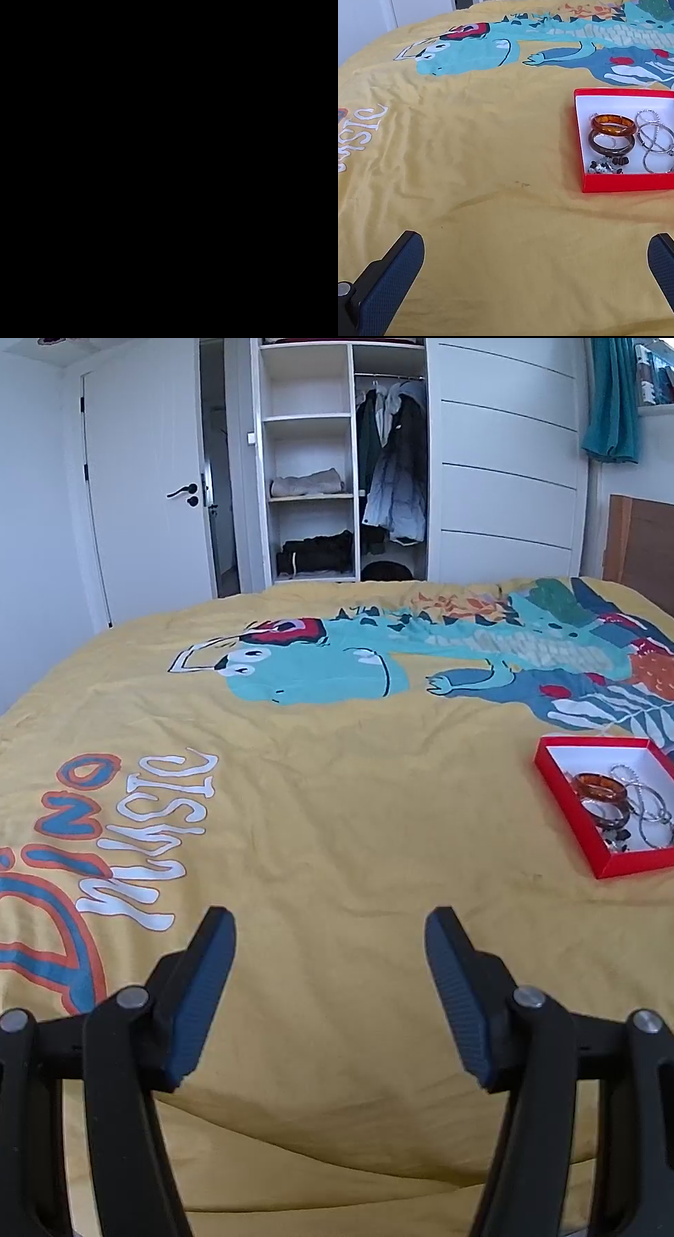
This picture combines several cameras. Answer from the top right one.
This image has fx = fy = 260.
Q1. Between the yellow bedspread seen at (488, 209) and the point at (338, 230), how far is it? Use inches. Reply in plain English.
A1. The vector from the point at (338, 230) to the yellow bedspread seen at (488, 209) has a length of 9.4 in.

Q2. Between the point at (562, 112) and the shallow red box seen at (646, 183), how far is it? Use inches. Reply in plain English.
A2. The vector from the shallow red box seen at (646, 183) to the point at (562, 112) has a length of 8.4 in.

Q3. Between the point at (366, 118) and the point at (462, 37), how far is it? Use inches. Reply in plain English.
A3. The vector from the point at (462, 37) to the point at (366, 118) has a length of 19.3 in.

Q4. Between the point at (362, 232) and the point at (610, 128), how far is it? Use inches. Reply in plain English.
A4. The vector from the point at (610, 128) to the point at (362, 232) has a length of 16.0 in.

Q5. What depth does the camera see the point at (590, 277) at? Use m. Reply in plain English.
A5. The point at (590, 277) has a depth from the camera of 0.255 m.

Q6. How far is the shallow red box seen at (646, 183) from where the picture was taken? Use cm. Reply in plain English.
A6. The shallow red box seen at (646, 183) has a depth from the camera of 31.1 cm.

